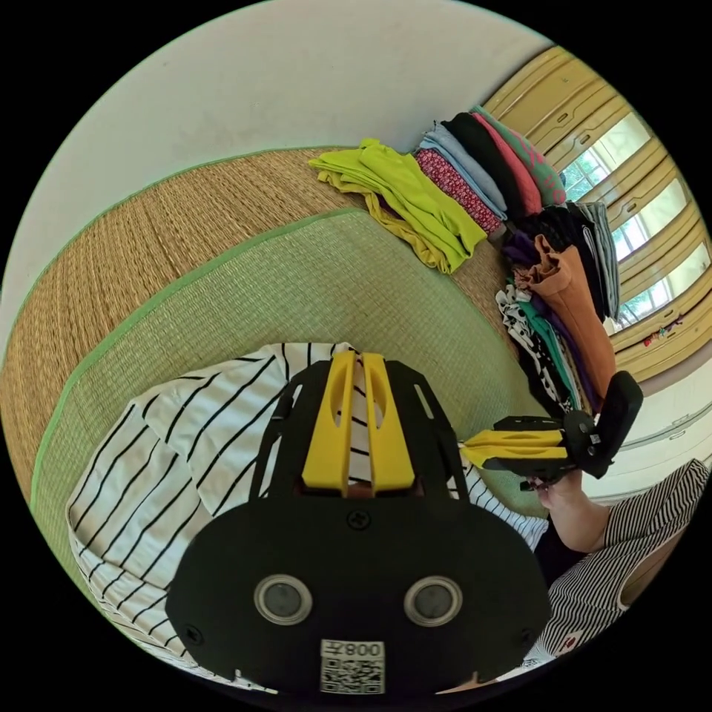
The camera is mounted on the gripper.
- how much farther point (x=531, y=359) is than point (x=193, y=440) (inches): 10.2
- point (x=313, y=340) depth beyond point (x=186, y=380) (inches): 2.8
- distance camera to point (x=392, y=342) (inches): 10.3
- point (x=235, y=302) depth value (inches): 7.7
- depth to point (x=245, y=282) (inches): 8.1
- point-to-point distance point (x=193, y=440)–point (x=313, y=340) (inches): 6.1
